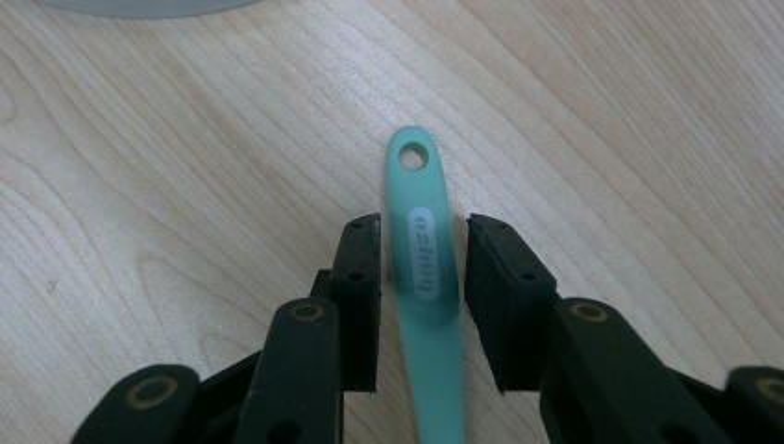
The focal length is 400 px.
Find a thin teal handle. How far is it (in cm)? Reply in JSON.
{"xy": [416, 198], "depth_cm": 9.3}
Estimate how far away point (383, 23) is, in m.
0.12
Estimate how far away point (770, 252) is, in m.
0.12
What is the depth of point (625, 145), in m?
0.12
